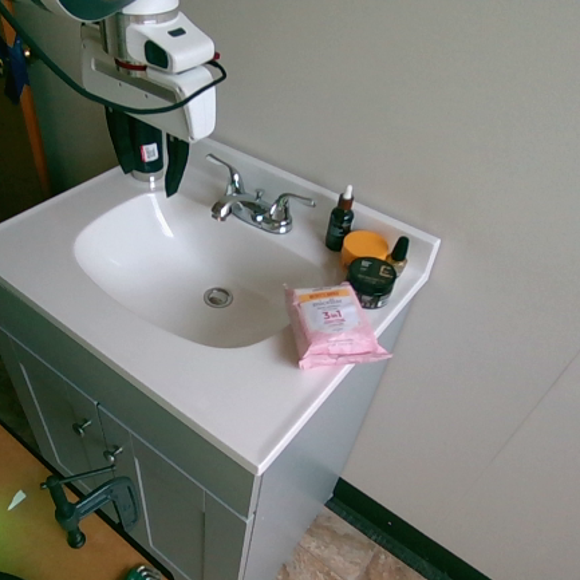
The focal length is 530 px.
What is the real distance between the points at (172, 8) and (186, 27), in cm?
2.3
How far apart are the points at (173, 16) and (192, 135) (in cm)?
11.9
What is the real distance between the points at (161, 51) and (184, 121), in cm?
7.4
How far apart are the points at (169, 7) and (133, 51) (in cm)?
5.7
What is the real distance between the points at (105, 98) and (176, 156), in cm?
11.9
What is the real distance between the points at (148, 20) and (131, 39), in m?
0.025
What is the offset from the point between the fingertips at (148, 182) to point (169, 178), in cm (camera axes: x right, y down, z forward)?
3.5, 0.8, -5.0
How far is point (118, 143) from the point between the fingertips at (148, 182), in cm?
6.2
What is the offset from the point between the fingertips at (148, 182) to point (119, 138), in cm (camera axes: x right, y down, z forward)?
-3.3, -5.1, -2.6
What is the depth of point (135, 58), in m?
0.560
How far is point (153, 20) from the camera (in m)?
0.541
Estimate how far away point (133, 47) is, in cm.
55.3
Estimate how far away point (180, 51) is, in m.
0.534
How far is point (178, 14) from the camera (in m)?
0.558
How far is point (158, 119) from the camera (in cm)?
61.4
